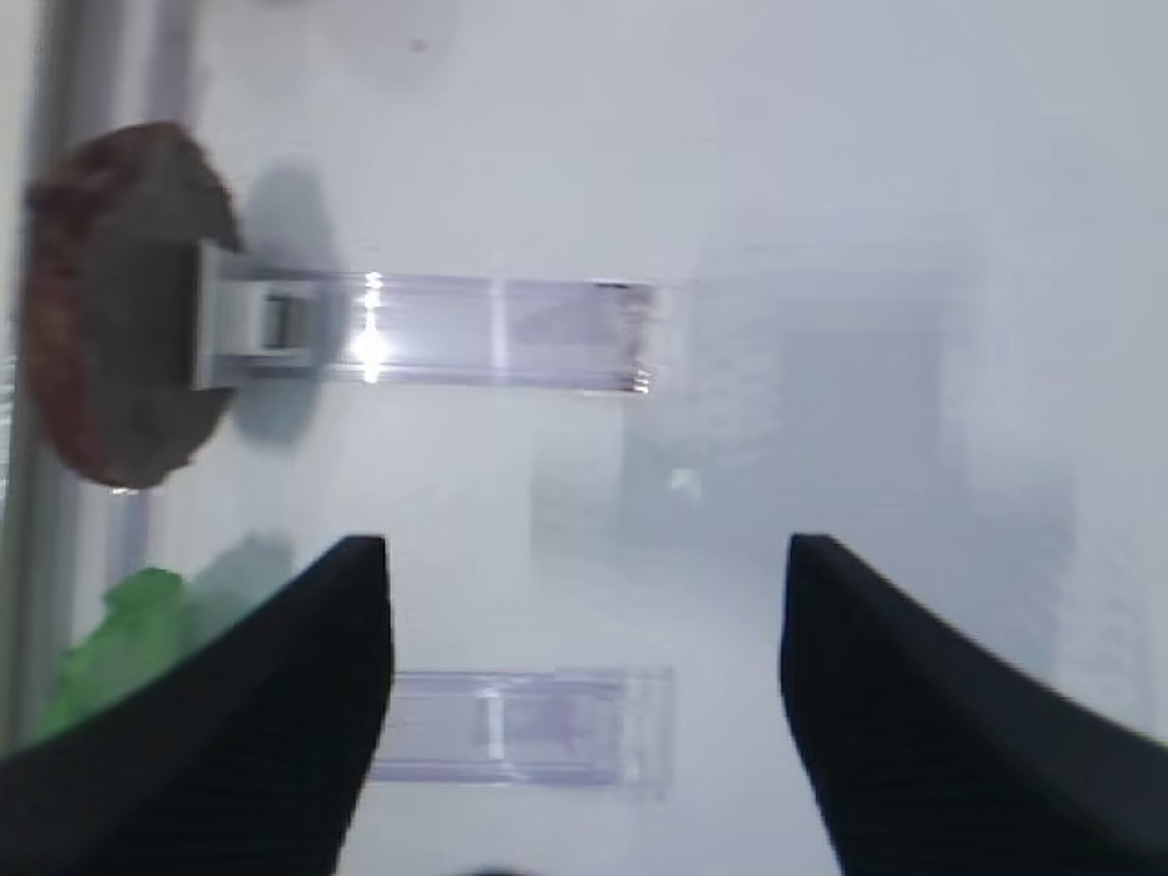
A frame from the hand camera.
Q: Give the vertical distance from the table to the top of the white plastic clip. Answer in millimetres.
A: 49 mm
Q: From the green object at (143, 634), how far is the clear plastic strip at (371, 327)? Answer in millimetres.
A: 107 mm
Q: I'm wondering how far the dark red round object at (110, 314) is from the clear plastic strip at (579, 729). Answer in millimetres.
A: 180 mm
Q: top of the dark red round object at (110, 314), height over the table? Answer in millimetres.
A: 97 mm
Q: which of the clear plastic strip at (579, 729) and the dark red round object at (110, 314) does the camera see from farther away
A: the clear plastic strip
